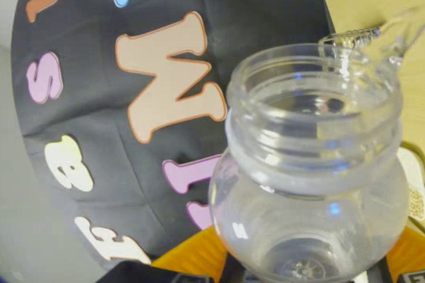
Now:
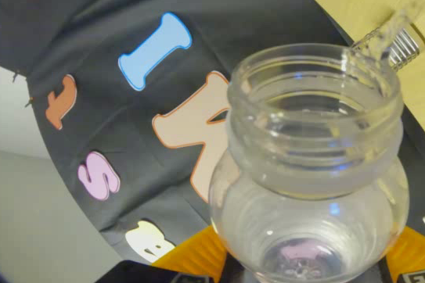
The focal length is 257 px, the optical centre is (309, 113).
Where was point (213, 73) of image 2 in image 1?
[193, 14]
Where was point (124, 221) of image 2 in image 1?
[49, 131]
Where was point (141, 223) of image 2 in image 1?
[64, 138]
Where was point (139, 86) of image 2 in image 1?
[121, 3]
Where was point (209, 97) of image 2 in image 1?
[180, 34]
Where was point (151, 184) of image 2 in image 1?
[90, 101]
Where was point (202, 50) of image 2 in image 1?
out of view
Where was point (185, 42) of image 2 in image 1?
out of view
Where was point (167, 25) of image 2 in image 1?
out of view
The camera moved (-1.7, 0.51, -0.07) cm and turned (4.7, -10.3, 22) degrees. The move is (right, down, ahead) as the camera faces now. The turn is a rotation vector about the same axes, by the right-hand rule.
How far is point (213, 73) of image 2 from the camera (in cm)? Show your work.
Same point in image 1: (193, 14)
Lens distortion: too large to triangulate
Estimated depth ≈ 69.3 cm
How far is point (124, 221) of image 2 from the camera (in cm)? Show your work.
Same point in image 1: (49, 131)
Lens distortion: too large to triangulate
Estimated depth ≈ 68.1 cm
